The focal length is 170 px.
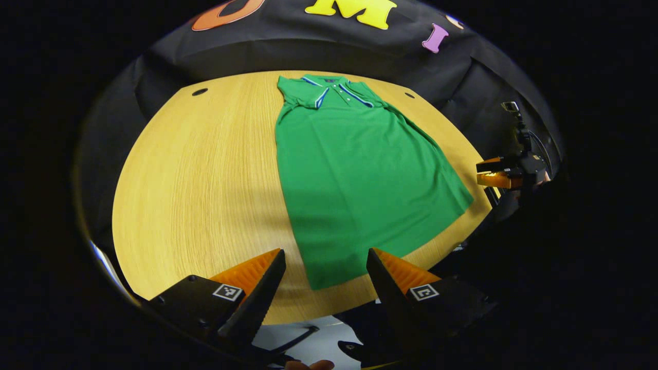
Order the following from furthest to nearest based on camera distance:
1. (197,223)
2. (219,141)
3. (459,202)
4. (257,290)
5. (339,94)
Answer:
(339,94) > (459,202) > (219,141) > (197,223) > (257,290)

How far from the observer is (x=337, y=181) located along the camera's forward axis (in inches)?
8.22

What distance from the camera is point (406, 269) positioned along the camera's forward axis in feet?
0.322

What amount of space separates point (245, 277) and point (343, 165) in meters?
0.191

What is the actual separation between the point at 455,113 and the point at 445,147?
61.1 cm

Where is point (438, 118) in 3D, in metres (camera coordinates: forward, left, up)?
(0.468, -0.418, 0.297)

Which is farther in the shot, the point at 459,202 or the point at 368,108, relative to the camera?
the point at 368,108

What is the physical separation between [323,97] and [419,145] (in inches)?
9.57

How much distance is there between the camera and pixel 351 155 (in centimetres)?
23.8

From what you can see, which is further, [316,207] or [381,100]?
[381,100]

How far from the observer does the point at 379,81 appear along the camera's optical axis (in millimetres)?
556

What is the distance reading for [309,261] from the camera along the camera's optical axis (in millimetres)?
150

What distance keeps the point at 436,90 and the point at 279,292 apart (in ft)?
3.840

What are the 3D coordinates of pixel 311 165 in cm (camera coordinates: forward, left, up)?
(21.5, 2.1, 3.3)

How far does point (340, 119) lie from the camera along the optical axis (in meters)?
0.285

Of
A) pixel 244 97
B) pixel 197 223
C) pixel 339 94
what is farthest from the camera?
pixel 339 94

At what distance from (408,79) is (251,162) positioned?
87.4cm

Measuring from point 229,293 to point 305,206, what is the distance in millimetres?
133

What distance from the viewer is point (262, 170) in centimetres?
19.5

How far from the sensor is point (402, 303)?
2.52 inches

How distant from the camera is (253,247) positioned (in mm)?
145

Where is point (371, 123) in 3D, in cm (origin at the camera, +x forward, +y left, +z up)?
(30.2, -8.8, 14.8)

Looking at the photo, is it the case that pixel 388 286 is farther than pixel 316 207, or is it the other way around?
pixel 316 207
